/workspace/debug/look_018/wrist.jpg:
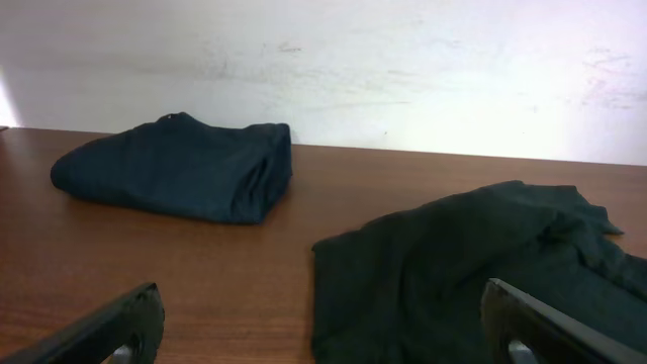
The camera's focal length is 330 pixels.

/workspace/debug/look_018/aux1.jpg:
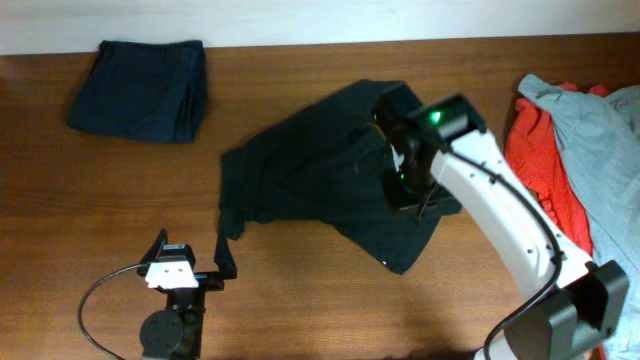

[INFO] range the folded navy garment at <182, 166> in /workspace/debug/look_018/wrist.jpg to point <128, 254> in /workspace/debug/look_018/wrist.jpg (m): 0.128
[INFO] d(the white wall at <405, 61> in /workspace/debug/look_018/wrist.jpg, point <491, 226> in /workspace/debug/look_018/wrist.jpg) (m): 0.310
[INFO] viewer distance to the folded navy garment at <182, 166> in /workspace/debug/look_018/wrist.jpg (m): 0.424
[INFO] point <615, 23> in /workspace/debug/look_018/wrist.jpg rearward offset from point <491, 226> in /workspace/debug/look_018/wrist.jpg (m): 0.122
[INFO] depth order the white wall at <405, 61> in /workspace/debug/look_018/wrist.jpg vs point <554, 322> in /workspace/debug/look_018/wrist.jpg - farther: white wall at <405, 61> in /workspace/debug/look_018/wrist.jpg
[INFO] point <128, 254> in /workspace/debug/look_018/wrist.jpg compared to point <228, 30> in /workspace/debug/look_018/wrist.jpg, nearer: point <128, 254> in /workspace/debug/look_018/wrist.jpg
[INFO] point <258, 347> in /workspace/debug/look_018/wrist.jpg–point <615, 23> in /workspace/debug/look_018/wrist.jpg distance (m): 0.716
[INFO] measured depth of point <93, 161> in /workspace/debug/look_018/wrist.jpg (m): 0.411
